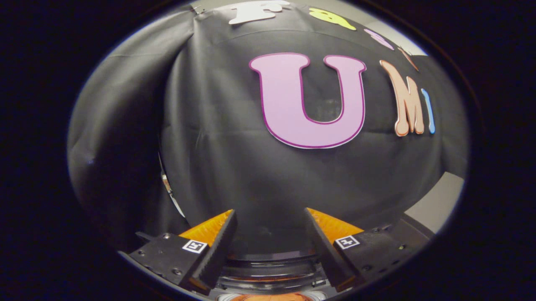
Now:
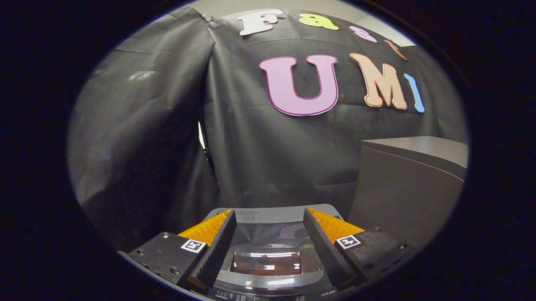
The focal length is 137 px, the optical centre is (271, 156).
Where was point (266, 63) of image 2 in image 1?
[261, 61]
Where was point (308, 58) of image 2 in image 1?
[326, 59]
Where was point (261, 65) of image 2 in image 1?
[253, 64]
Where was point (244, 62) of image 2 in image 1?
[229, 59]
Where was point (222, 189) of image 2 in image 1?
hidden
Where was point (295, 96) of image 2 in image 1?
[303, 117]
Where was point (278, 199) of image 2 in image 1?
[270, 243]
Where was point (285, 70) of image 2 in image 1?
[292, 72]
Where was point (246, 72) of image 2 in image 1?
[230, 74]
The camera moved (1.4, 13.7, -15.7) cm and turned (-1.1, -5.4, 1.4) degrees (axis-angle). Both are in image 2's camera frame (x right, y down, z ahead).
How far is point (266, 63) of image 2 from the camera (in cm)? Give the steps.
Match in image 1: (261, 61)
Lens distortion: too large to triangulate
Estimated depth ~ 41.6 cm
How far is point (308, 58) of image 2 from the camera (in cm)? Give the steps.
Match in image 1: (326, 59)
Lens distortion: too large to triangulate
Estimated depth ~ 37.9 cm
